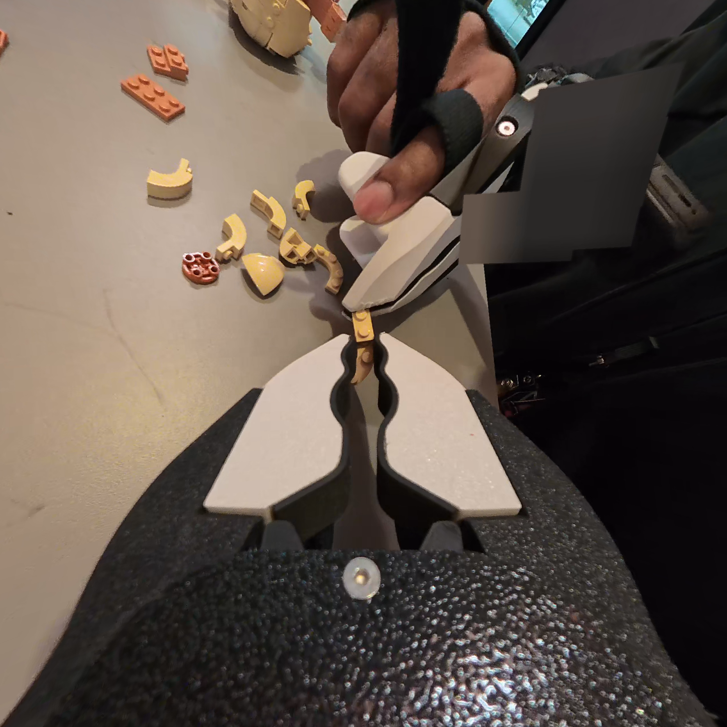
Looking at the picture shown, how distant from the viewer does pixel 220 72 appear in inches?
8.11

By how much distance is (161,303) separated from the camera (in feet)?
0.45

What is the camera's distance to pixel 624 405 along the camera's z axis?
0.620 feet

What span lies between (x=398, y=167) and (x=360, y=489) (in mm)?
143

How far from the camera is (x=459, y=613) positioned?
45 millimetres

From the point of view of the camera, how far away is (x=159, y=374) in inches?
5.02

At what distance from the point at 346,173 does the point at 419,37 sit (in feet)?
0.17

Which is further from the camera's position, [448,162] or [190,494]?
[448,162]

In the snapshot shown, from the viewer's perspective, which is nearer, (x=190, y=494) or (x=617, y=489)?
(x=190, y=494)

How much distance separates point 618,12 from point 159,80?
31.32 inches

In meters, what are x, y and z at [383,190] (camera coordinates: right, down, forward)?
(0.008, -0.069, 0.125)

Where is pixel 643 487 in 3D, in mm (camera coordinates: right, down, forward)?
(157, 70, 176)

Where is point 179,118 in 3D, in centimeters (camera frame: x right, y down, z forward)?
(-10.3, -13.6, 17.7)

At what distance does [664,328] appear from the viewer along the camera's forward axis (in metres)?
0.19

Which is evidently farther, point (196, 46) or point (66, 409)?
point (196, 46)

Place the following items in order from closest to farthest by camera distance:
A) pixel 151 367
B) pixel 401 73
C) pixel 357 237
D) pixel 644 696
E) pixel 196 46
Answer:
pixel 644 696, pixel 401 73, pixel 151 367, pixel 357 237, pixel 196 46

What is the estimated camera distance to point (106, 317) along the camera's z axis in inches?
4.93

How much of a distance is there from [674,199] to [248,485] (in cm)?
21.2

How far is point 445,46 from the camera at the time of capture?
104mm

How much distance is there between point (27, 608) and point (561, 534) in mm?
141

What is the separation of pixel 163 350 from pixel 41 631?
0.301ft

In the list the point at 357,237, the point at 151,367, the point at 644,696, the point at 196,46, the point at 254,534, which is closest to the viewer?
the point at 644,696

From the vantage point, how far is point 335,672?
40mm
